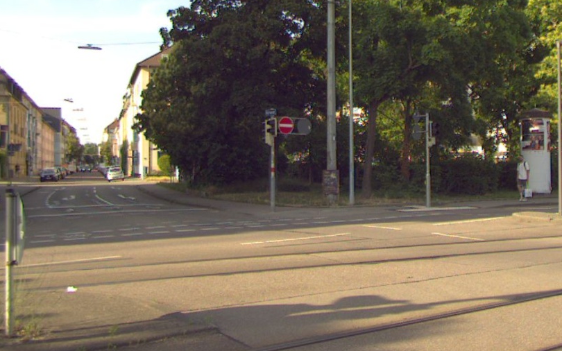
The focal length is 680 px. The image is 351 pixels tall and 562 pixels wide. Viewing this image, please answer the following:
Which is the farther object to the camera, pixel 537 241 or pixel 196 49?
pixel 196 49

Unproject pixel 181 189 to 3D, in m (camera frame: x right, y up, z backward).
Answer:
(-5.49, -0.70, -38.29)

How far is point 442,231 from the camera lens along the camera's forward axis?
14018 millimetres

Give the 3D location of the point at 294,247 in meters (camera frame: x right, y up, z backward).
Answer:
(0.24, -1.17, -11.68)

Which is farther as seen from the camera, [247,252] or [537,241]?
[537,241]

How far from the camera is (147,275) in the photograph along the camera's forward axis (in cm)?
896

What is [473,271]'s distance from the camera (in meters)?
8.84

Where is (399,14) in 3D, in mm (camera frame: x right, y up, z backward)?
(4232, 5523, -24036)

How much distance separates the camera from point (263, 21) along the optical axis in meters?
26.7

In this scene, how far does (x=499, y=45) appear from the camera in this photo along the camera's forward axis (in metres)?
25.3

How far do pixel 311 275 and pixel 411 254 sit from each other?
263 centimetres

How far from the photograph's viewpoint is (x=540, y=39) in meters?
45.4

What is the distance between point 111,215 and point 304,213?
5.81m

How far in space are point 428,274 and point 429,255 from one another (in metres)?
1.74

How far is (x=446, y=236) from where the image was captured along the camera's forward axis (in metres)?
13.0

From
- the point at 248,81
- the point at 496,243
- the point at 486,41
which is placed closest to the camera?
the point at 496,243

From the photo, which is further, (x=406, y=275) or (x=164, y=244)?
(x=164, y=244)

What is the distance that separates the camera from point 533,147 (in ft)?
106

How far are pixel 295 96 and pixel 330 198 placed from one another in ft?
24.8

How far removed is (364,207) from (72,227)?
9.33m

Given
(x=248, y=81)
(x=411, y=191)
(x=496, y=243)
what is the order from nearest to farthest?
(x=496, y=243)
(x=411, y=191)
(x=248, y=81)

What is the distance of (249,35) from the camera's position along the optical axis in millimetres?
32374

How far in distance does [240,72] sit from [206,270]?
22.6 m
